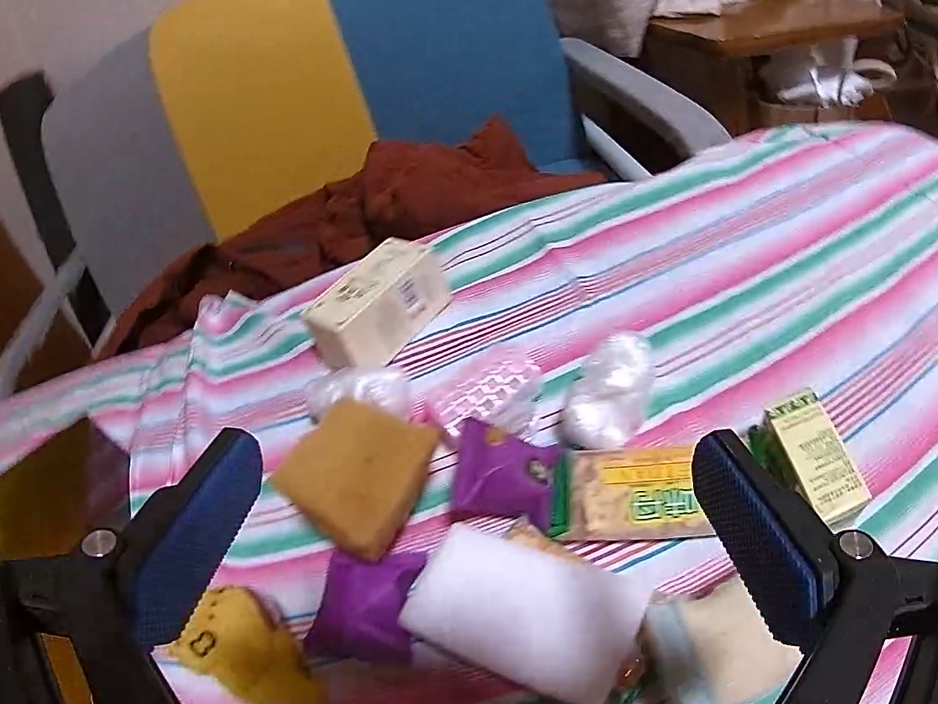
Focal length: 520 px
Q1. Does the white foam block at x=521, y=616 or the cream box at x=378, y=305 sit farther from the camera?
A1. the cream box

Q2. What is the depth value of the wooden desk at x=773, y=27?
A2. 72.0 cm

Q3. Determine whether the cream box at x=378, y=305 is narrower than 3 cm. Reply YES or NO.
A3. NO

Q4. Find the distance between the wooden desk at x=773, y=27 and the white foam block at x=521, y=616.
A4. 93.7 cm

